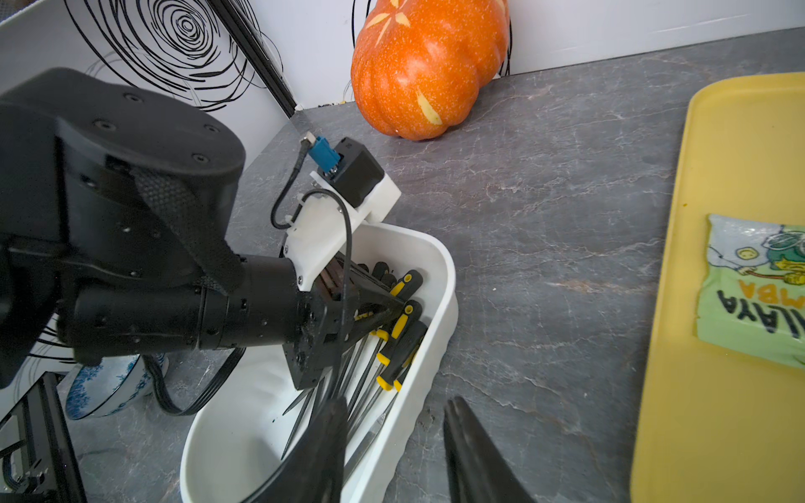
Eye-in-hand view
Operator: How far is the white storage box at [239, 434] from where the fingertips are? A rough figure will do. Tell me briefly.
Robot: roughly 10 inches
Operator: The yellow tray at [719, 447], left of the hand or right of it? Answer in a sentence.
Robot: That's right.
Operator: vertical distance from gripper axis to the yellow tray (gripper frame)? A rough figure will do. Tell me briefly.
Robot: 3 inches down.
